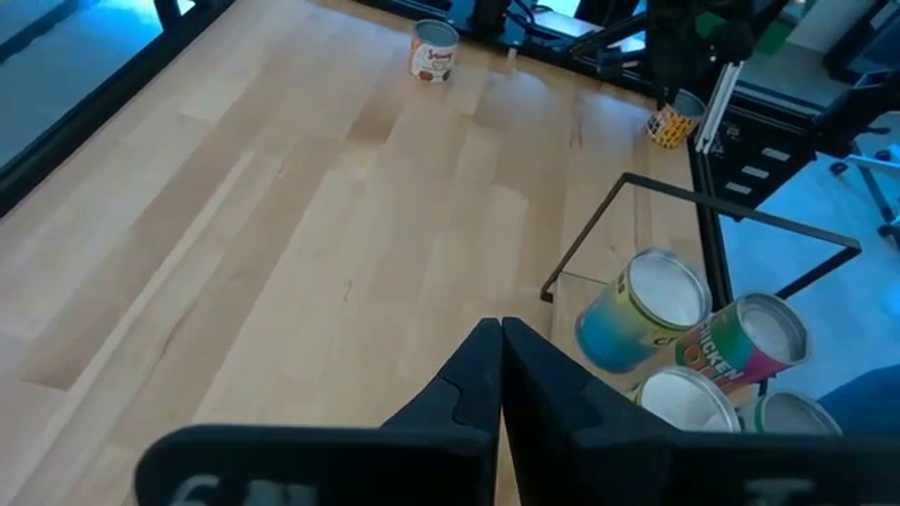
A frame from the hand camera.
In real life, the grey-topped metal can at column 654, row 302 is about 0.11m long.
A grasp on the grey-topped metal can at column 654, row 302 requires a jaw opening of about 0.06m.
